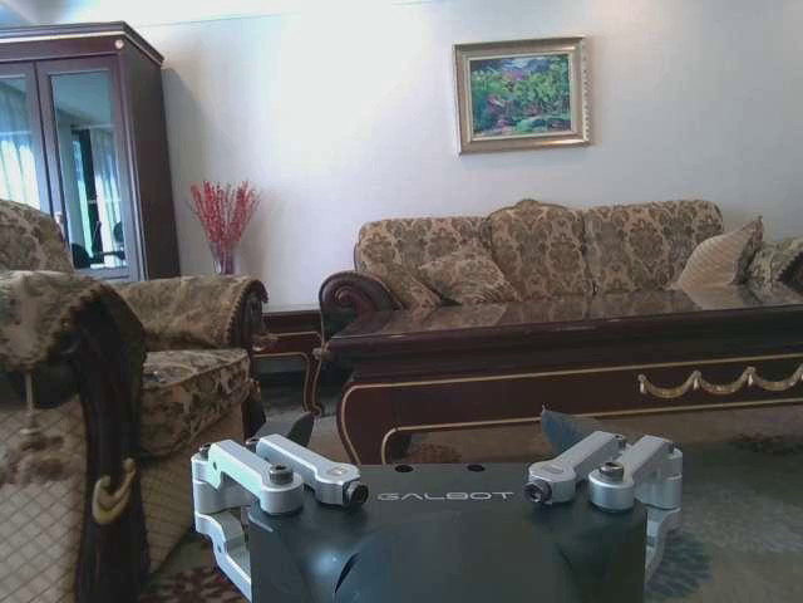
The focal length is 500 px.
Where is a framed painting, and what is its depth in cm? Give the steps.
Pixel: (521, 94)
Opposite edges: (455, 98), (589, 90)
Apparent size = √((589 - 455)² + (98 - 90)²) = 134 px
True size ≈ 80.6 cm
Distance from the camera = focal length × true size / apparent size = 500 × 80.6 / 134 = 300.7 cm
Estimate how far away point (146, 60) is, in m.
2.802
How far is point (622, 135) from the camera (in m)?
2.980
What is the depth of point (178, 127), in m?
3.011
